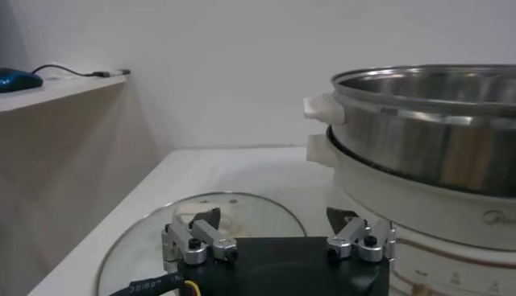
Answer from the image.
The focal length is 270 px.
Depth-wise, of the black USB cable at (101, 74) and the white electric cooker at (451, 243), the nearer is the white electric cooker.
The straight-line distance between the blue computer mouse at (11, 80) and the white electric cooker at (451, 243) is 68.2 centimeters.
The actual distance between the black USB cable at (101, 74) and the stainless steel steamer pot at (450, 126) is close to 70.1 centimeters.
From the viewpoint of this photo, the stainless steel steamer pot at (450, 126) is 20.8 centimeters away.
